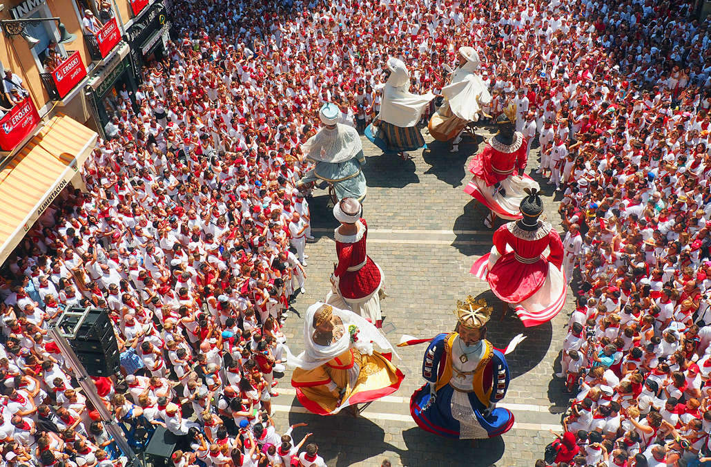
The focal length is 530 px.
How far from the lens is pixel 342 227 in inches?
338

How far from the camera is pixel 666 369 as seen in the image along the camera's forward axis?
6988 mm

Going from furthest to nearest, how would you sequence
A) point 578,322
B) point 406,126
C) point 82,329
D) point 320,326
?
point 406,126
point 578,322
point 320,326
point 82,329

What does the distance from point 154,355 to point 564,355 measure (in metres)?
6.53

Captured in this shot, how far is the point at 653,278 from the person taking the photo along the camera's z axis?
27.3 feet

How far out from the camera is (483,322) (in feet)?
22.0

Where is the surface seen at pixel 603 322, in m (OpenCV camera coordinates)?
(3.78, 1.36, 8.09)

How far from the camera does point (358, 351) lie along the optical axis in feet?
25.3

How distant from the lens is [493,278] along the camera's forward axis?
9.30 m

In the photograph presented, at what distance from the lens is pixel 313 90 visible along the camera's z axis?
16.5m

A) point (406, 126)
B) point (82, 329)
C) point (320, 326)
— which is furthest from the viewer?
point (406, 126)

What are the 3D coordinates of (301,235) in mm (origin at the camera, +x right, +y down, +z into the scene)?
(-1153, 51, 11281)

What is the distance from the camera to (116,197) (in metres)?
11.3

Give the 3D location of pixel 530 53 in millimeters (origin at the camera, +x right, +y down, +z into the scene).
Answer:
(5796, -5956, 17562)

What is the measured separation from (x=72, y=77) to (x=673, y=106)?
15.1 meters

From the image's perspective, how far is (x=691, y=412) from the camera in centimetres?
657

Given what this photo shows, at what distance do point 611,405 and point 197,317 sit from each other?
6483 millimetres

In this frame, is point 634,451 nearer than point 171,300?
Yes

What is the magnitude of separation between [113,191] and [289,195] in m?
3.80

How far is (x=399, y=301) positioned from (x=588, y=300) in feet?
11.5

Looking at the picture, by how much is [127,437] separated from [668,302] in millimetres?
8344

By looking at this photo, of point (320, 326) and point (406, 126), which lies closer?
point (320, 326)
